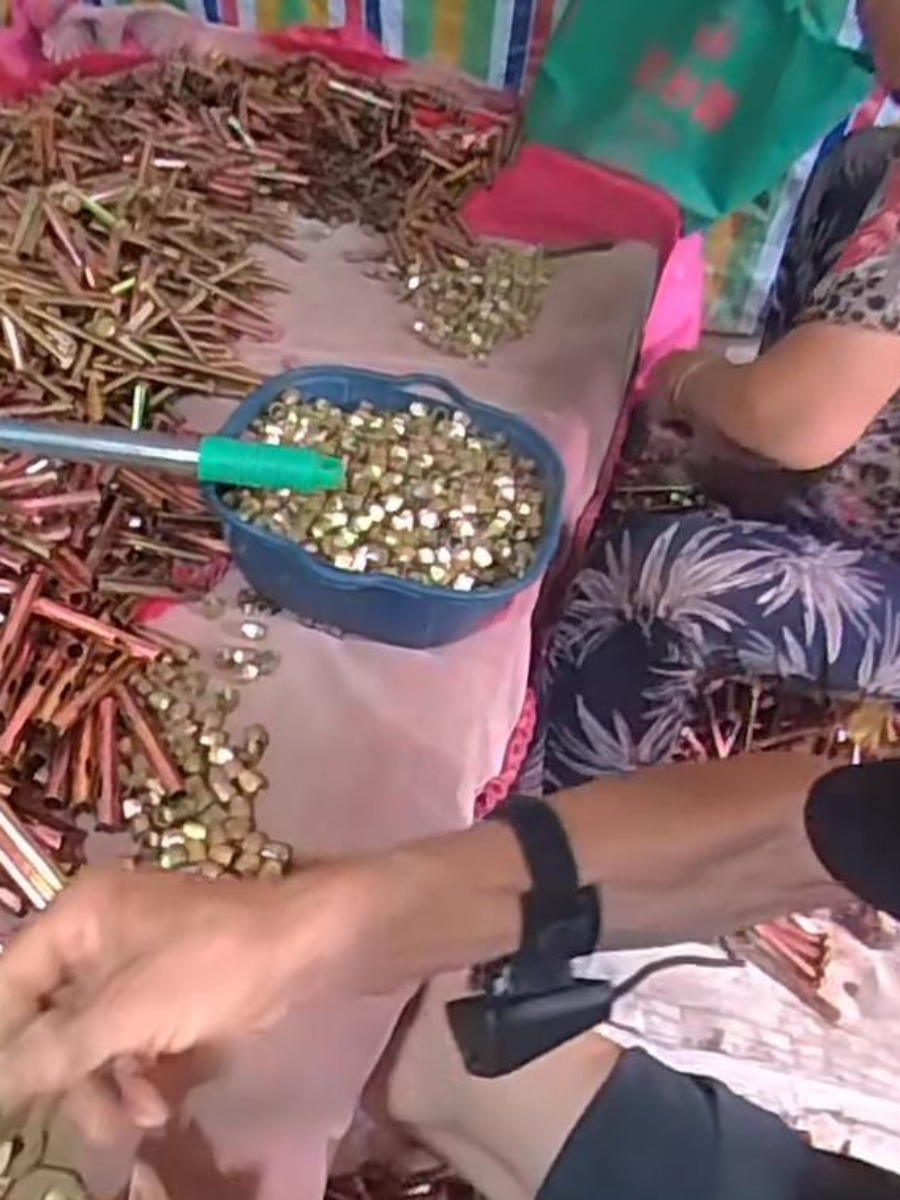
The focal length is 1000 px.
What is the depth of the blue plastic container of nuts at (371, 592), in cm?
69.1
